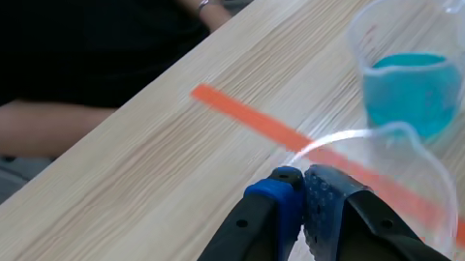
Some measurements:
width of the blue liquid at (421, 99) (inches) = 2.8
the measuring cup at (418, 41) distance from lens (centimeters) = 32.5
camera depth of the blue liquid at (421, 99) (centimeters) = 27.5
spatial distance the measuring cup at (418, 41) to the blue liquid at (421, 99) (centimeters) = 7.9
